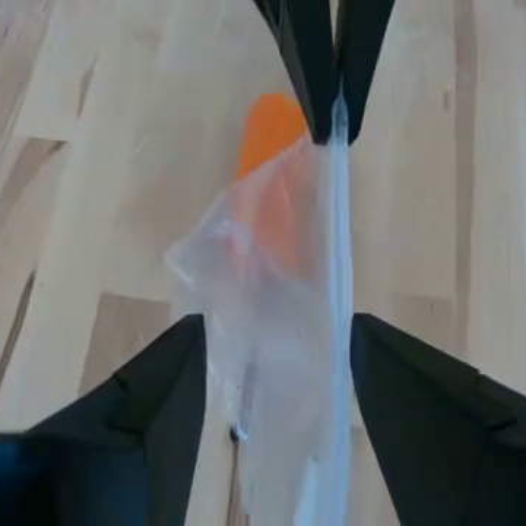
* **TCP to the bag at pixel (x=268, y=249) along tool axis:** 16.3 centimetres.
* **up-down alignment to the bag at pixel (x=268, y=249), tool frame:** Down 3.4 centimetres.
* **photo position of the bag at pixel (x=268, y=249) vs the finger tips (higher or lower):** Higher.
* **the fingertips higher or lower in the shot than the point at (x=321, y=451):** Higher.
